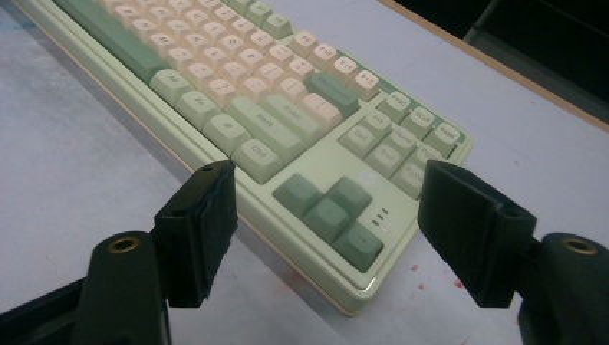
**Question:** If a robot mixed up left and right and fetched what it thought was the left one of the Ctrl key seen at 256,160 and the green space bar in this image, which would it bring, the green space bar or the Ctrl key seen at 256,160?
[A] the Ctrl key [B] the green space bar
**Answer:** [A]

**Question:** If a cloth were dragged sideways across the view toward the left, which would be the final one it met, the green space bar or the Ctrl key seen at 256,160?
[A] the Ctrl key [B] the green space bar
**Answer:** [B]

